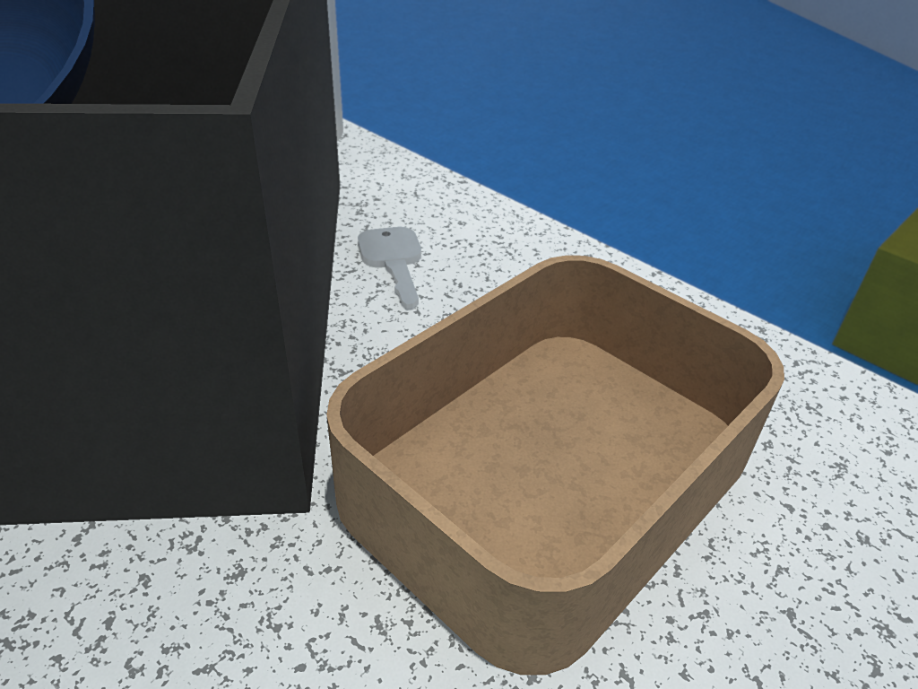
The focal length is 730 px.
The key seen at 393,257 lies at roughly 12.2in from the camera.
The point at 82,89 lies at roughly 12.6in from the camera.
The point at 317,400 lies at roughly 9.4in from the camera.
